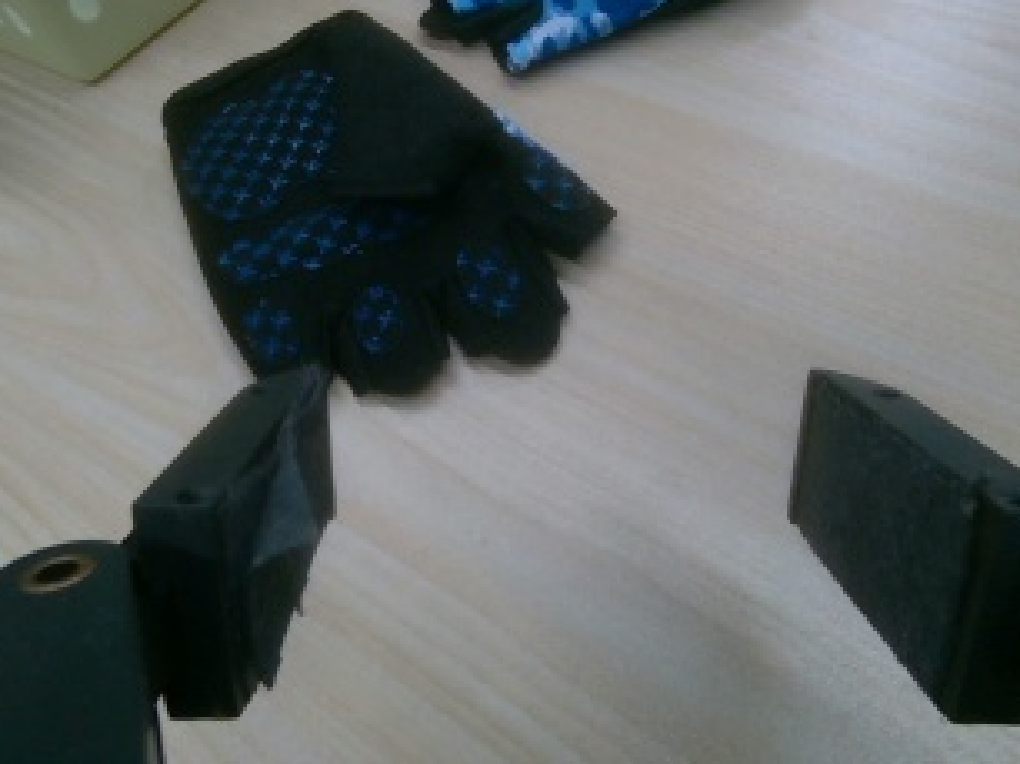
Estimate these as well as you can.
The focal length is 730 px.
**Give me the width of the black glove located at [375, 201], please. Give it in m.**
Around 0.084 m.

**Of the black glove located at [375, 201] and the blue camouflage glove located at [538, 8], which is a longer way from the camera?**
The blue camouflage glove.

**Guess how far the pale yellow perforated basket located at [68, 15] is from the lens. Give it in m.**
Around 0.214 m.

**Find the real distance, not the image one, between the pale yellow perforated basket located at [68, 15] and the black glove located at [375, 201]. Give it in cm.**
Around 12.4 cm.

